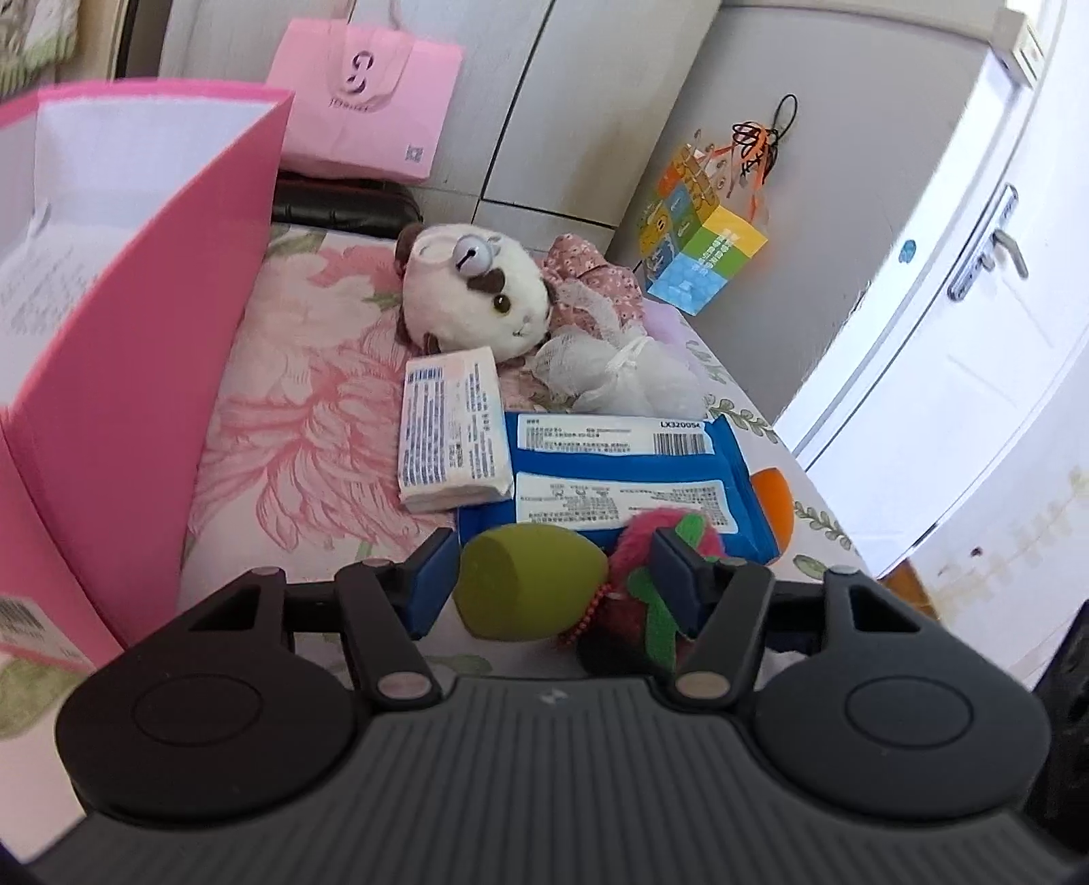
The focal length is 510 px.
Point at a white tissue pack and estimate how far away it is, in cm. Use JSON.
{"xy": [453, 429], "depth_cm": 19.3}
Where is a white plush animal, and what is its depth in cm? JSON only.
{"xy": [470, 300], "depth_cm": 23.3}
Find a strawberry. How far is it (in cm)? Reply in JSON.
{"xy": [640, 606], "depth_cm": 14.7}
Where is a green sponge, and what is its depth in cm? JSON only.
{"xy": [531, 583], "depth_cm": 14.6}
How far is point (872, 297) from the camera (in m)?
0.577
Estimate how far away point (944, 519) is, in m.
1.152
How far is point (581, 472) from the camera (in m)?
0.212
